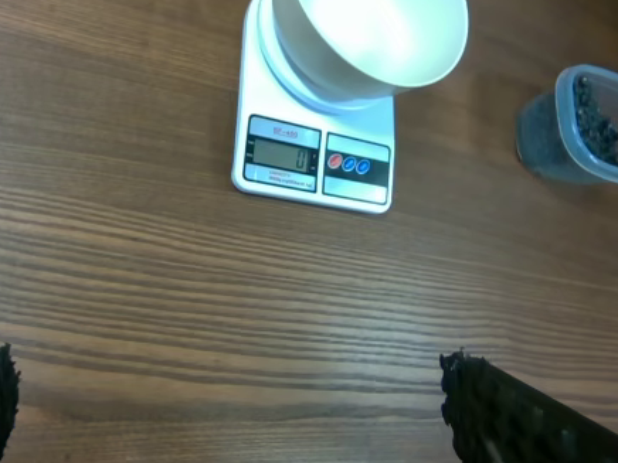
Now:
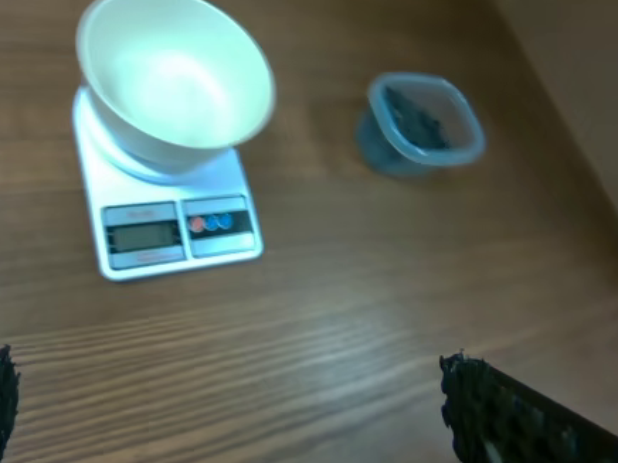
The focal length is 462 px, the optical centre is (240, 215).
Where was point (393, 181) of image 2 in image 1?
[540, 184]
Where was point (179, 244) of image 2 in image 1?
[313, 175]
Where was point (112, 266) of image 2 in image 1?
[244, 175]
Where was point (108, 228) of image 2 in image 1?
[250, 136]
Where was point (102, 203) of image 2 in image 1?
[251, 109]
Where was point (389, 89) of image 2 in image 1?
[581, 83]
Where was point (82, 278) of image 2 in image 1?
[213, 177]
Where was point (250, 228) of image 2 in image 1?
[385, 182]
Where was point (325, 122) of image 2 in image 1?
[489, 98]
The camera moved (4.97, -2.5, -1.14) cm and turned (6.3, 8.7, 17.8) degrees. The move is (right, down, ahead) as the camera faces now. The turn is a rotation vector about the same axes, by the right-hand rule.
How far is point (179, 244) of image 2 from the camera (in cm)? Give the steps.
In image 1: (313, 175)
Lens distortion: small
With the camera's turn undone = (313, 175) rotated by (-6.3, -8.7, -17.8) degrees = (235, 216)
Parallax in x = 235 - 179 = 56 px
Pixels from centre = 235 - 240 = -5 px
Depth = (focal length * move right - pixels from centre * move ahead) / parallax = (462 * 4.97 - (-5) * (-1.14)) / 56 = (2296.14 - 5.7) / 56 = 2290.44 / 56 = 40.9 cm
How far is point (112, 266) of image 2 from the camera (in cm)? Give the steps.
In image 1: (244, 175)
Lens distortion: small
With the camera's turn undone = (244, 175) rotated by (-6.3, -8.7, -17.8) degrees = (170, 237)
Parallax in x = 170 - 112 = 58 px
Pixels from centre = 170 - 240 = -70 px
Depth = (focal length * move right - pixels from centre * move ahead) / parallax = (462 * 4.97 - (-70) * (-1.14)) / 58 = (2296.14 - 79.8) / 58 = 2216.34 / 58 = 38.2 cm
